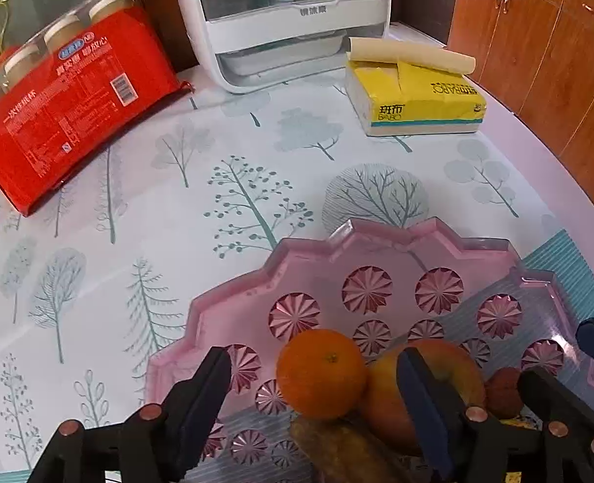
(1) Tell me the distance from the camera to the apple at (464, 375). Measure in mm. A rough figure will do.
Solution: About 119 millimeters.
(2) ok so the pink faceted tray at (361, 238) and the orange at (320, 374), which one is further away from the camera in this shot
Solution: The pink faceted tray.
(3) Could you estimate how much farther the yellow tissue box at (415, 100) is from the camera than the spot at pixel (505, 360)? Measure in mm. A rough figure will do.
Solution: About 108 millimeters.
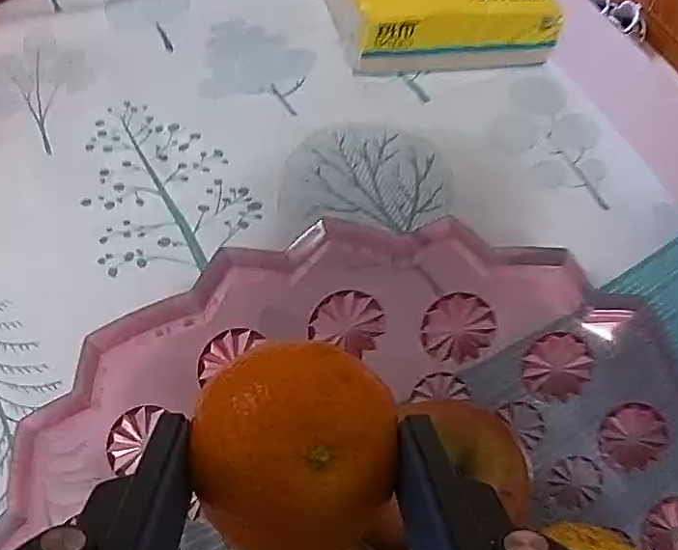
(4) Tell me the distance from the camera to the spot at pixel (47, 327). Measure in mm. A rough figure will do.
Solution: About 253 millimeters.
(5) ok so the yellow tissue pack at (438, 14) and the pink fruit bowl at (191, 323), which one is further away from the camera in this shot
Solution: The yellow tissue pack.
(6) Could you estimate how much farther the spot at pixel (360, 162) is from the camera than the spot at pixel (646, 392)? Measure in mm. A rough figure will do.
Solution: About 109 millimeters.
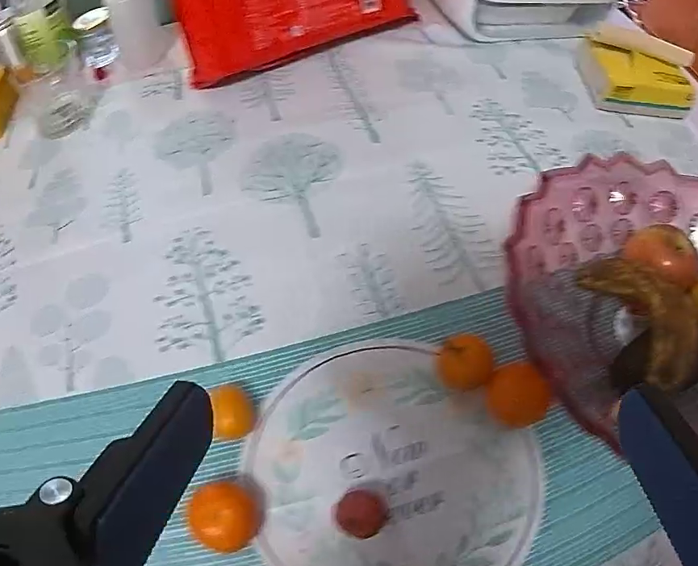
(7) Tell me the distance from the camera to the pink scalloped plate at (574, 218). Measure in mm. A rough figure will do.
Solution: About 374 millimeters.
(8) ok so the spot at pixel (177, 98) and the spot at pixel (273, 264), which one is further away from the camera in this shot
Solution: The spot at pixel (177, 98).
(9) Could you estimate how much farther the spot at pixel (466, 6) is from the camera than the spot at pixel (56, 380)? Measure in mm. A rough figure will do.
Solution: About 171 millimeters.
